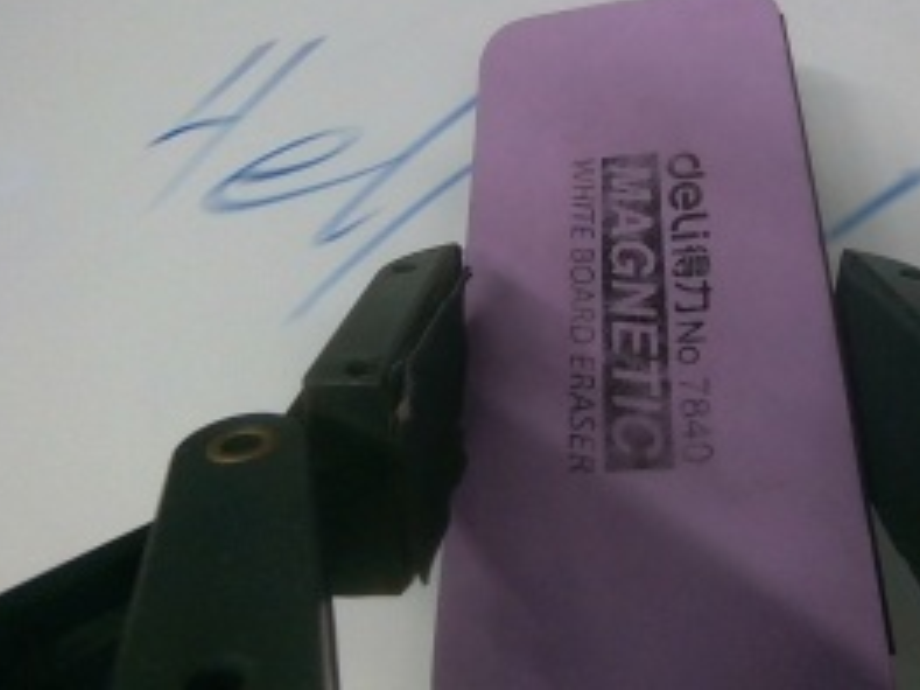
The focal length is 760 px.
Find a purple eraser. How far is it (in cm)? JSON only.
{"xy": [659, 565], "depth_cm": 7.7}
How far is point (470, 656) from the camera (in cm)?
7.7
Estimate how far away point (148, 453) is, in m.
0.14
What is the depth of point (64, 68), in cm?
20.1
